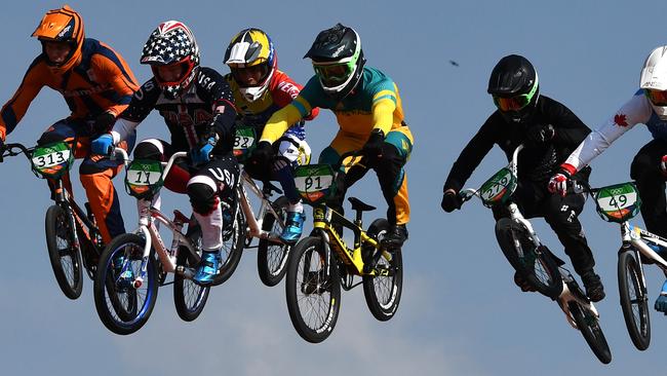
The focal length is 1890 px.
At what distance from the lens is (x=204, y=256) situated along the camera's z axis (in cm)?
2211

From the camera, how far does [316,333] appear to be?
71.8 feet

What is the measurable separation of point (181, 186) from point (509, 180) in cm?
419

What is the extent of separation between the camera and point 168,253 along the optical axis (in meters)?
22.1

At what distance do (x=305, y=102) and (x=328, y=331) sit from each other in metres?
2.78

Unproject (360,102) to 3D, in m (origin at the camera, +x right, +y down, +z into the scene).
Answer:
(0.33, -1.04, 22.84)

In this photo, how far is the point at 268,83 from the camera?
24.4 metres

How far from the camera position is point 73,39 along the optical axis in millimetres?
23797

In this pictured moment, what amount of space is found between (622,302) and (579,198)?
4.43ft

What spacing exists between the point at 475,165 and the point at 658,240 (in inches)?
91.1

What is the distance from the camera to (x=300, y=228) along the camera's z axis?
78.1 ft

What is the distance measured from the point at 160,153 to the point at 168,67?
3.37 feet

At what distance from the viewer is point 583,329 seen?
73.1 feet

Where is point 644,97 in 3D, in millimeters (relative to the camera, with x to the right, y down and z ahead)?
(3639, -1061, 22047)

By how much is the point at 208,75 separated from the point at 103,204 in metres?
2.04

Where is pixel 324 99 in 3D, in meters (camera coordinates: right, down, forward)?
(-0.11, -1.07, 22.78)

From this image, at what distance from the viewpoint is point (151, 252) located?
21766 millimetres

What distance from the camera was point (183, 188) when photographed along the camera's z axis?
911 inches
